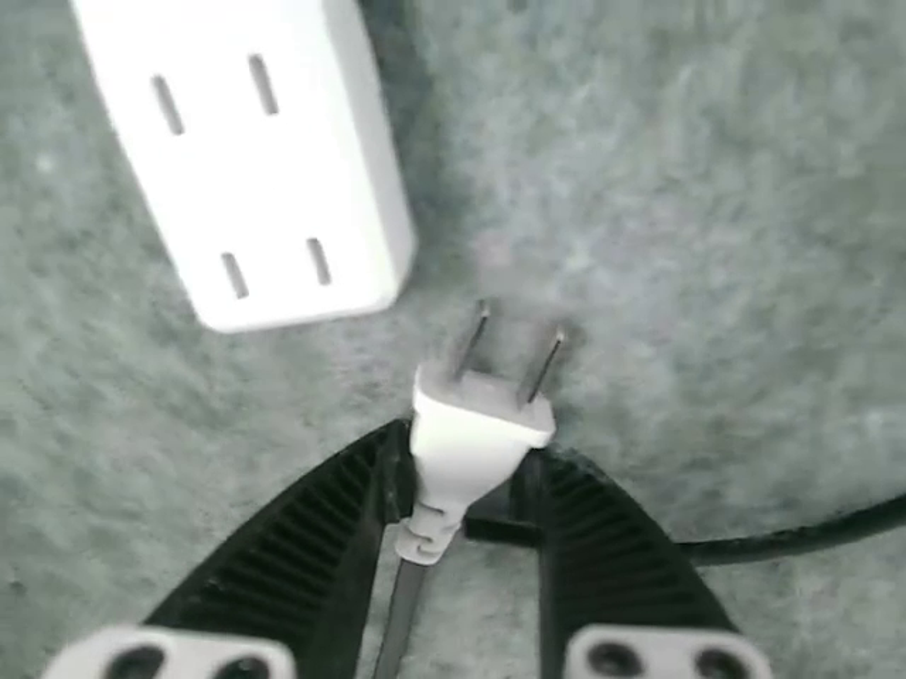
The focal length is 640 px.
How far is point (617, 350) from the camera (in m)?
0.11
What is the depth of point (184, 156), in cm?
7.9
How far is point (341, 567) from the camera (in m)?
0.09
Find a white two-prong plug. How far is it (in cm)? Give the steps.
Pixel: (479, 420)
Opposite edges: (412, 429), (545, 444)
Size in pixels = sqrt((545 - 412)^2 + (444 - 429)^2) = 134 px
Real size ≈ 2.3 cm
Depth = focal length * real size / size in pixels = 640 * 2.3 / 134 = 11.0 cm
